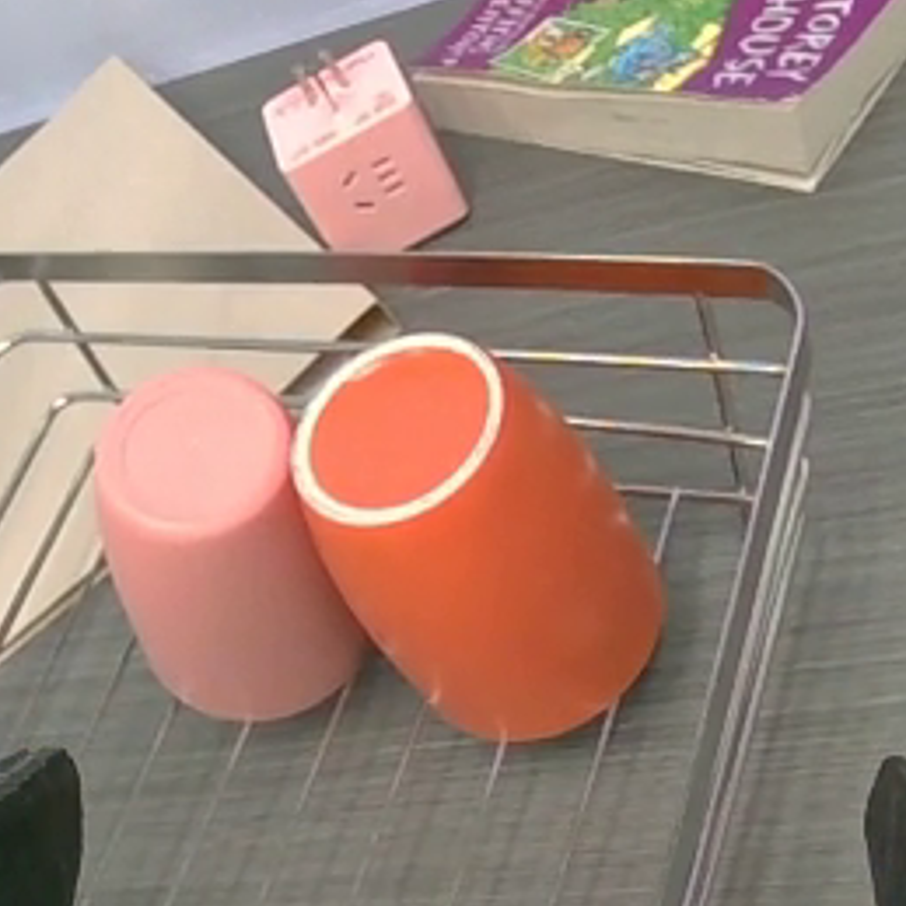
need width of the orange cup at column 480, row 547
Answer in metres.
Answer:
0.073 m, roughly.
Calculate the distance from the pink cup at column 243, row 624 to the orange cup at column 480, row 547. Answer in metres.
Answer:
Around 0.091 m, point to point.
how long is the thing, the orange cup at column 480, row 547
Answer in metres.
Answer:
0.121 m or so.
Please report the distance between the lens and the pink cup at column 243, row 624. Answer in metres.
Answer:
It's roughly 0.392 m from the lens.
